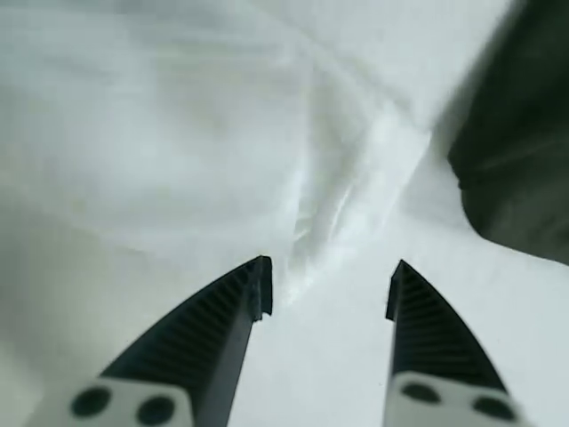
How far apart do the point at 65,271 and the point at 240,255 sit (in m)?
0.09

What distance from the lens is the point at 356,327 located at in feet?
0.67

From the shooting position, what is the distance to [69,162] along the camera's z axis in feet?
0.57

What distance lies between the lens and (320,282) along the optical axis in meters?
0.19

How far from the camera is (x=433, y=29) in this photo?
0.477 feet

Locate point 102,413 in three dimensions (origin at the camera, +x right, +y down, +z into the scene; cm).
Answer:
(-3.3, 3.4, 6.9)

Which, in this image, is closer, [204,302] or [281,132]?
[204,302]

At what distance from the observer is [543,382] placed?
21.3 centimetres

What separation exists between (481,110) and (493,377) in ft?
0.33

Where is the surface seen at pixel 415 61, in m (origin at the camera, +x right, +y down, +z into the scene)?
(0.045, -0.057, 0.150)

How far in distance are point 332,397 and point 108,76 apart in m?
0.20

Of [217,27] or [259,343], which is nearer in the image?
[217,27]

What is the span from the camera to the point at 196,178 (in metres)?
0.17

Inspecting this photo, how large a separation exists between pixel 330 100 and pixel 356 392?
16.0cm

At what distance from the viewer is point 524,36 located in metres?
0.14

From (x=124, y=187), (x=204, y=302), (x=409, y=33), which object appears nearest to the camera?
(x=204, y=302)

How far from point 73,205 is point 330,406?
0.567 ft

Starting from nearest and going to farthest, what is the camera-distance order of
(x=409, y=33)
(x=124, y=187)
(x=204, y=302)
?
(x=204, y=302) < (x=409, y=33) < (x=124, y=187)

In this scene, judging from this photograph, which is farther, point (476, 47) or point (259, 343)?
point (259, 343)

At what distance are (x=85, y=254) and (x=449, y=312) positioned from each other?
0.17 m

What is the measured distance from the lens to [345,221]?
0.586 ft

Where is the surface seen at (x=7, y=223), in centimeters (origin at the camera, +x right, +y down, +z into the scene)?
(-13.6, 0.5, 19.0)

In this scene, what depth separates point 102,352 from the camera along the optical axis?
0.22 metres
